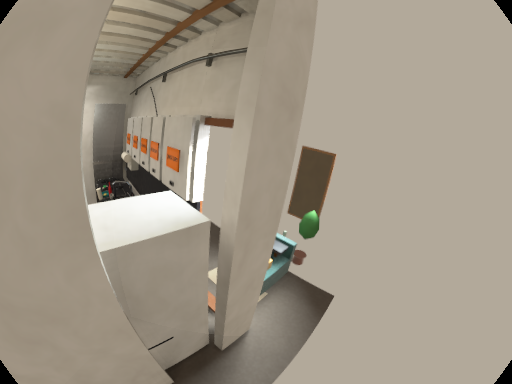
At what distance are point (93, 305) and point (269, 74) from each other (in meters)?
1.49

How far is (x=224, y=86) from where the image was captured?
1651 millimetres

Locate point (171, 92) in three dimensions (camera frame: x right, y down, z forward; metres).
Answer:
(-1.325, -1.560, 2.389)

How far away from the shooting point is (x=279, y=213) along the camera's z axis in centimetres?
154.8

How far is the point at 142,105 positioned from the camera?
338.7 centimetres

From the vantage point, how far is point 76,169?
1.247 ft

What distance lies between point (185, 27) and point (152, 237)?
2.39 m

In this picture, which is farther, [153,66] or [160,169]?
[153,66]

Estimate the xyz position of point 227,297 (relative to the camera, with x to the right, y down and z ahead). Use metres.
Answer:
(-0.240, 0.890, 1.368)

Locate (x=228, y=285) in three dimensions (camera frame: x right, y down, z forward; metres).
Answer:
(-0.218, 0.740, 1.321)

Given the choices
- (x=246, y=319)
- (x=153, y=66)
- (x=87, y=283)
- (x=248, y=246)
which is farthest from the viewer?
(x=153, y=66)

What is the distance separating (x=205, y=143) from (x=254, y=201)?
3.322 ft

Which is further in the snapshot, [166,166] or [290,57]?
[166,166]

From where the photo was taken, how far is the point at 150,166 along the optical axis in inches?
101.02

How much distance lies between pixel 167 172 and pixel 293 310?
2897 mm

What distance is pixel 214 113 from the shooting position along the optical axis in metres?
1.79

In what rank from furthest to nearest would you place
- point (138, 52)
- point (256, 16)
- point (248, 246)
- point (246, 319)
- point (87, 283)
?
point (138, 52), point (246, 319), point (248, 246), point (256, 16), point (87, 283)

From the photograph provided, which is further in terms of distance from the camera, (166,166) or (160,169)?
(160,169)

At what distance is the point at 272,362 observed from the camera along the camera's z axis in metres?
1.69

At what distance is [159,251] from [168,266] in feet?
0.51

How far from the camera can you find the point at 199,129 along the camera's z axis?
173.0cm

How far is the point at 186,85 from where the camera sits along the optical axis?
2.10 m

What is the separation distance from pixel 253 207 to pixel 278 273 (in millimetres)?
2433
